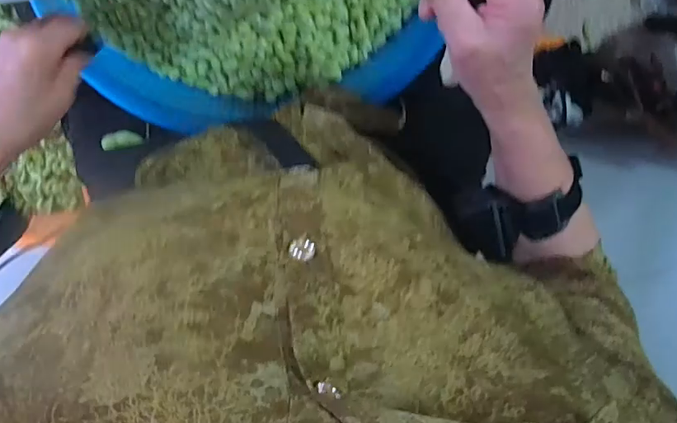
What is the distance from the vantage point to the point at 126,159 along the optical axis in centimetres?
47.7

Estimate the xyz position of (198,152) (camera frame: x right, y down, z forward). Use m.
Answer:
(-0.111, -0.046, 0.390)

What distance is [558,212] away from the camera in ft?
1.16

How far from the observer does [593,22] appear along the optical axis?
3.517 feet

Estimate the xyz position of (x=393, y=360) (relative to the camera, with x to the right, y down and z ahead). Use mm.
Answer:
(25, 62, 205)

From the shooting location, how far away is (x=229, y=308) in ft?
0.70

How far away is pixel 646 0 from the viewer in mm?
1037

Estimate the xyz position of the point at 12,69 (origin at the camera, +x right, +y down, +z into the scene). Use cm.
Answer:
(-20.7, -8.8, 26.6)

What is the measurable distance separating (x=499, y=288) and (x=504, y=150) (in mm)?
118

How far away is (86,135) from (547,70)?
941 mm

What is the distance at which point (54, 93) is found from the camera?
0.978 feet

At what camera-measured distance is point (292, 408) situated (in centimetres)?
17.4

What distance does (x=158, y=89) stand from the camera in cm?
44.4

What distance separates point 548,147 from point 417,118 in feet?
0.61

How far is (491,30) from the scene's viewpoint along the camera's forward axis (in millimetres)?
269

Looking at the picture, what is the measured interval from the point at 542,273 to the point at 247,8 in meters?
0.34
